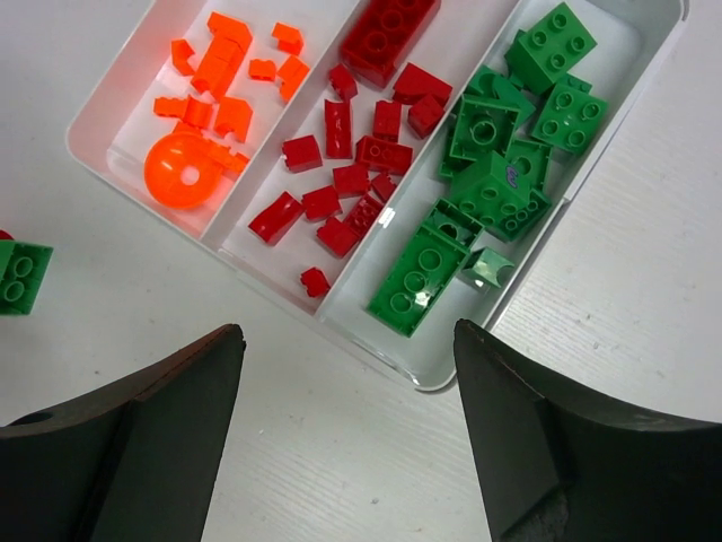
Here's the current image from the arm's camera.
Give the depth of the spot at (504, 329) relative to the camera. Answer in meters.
0.281

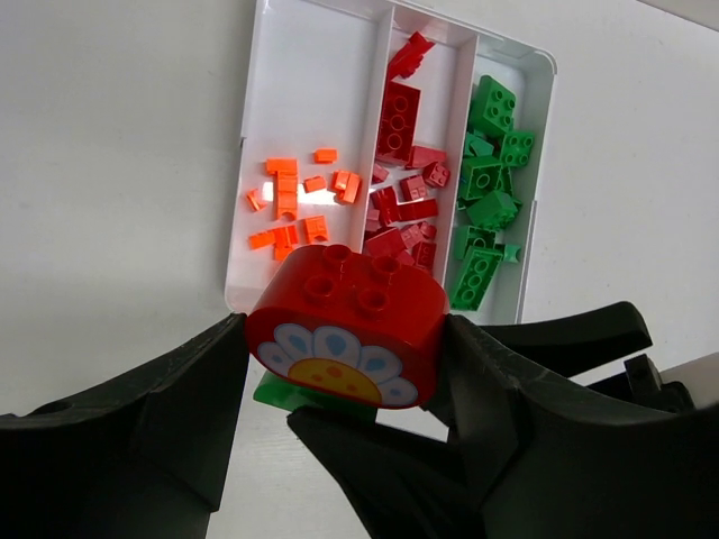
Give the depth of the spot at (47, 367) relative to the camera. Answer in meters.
0.321

